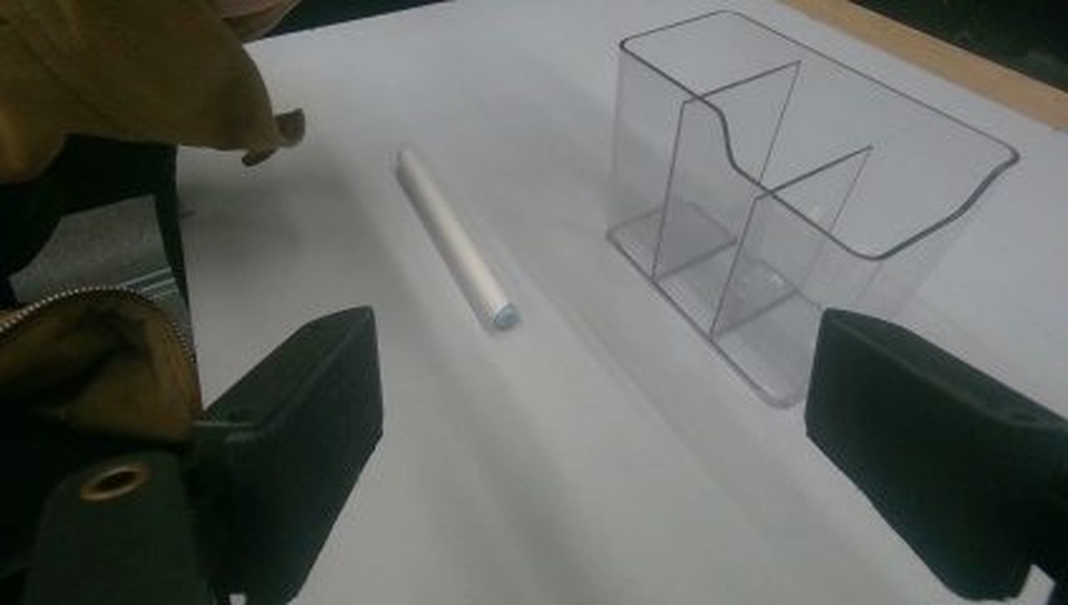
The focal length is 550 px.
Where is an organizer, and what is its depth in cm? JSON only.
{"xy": [802, 182], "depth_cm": 18.9}
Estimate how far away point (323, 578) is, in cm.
18.5
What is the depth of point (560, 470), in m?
0.21
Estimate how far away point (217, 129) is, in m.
0.27
